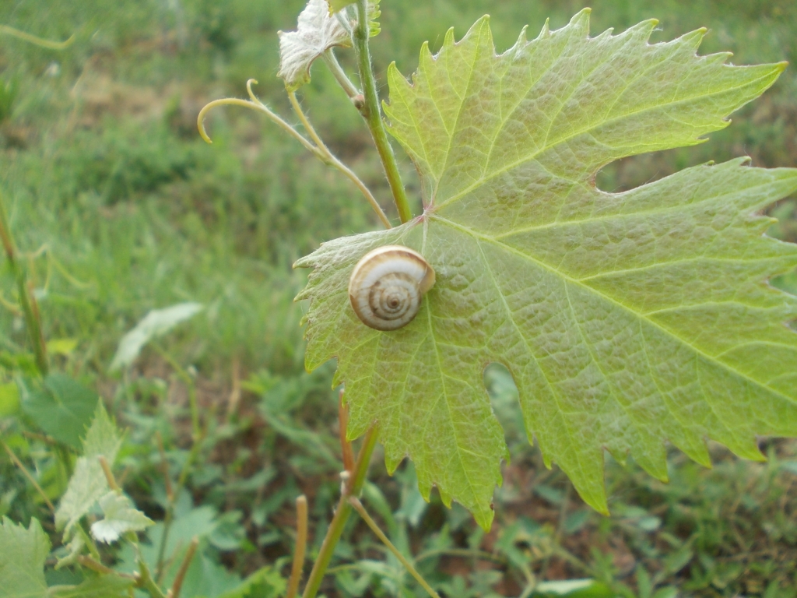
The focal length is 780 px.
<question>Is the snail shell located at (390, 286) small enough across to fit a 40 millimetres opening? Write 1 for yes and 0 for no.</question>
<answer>1</answer>
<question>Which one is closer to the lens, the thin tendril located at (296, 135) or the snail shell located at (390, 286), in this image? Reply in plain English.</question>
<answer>The snail shell.</answer>
